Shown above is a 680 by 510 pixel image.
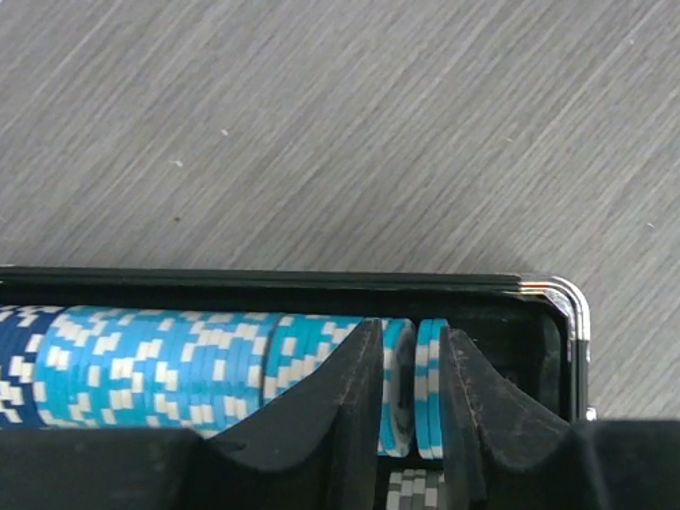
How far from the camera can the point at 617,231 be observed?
189 millimetres

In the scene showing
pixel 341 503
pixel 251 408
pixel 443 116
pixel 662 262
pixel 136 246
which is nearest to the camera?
pixel 341 503

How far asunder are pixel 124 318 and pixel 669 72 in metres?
0.20

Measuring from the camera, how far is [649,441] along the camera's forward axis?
0.03 m

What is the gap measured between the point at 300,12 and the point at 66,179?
110 mm

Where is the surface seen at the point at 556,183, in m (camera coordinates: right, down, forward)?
(0.075, -0.025, 0.196)

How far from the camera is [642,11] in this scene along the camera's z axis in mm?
196

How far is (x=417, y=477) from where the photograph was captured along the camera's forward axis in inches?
6.42

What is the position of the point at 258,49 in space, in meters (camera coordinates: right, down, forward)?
(-0.030, -0.077, 0.229)

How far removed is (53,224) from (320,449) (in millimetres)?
203

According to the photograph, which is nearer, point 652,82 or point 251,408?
point 251,408

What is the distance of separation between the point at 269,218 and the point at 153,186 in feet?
0.16

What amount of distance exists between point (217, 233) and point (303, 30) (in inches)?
3.25

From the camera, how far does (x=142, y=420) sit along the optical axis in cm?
17.2

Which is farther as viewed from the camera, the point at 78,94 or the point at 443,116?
the point at 78,94

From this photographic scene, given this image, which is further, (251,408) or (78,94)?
(78,94)

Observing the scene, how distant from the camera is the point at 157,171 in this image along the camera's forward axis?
23.2cm

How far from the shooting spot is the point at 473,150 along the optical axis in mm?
204

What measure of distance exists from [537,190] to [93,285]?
5.85 inches

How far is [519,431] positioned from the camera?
77 mm

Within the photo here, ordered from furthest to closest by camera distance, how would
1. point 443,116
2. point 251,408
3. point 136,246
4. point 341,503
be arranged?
1. point 136,246
2. point 443,116
3. point 251,408
4. point 341,503

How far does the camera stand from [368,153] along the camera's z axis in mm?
213

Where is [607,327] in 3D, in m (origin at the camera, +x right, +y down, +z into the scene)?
(0.089, 0.024, 0.186)
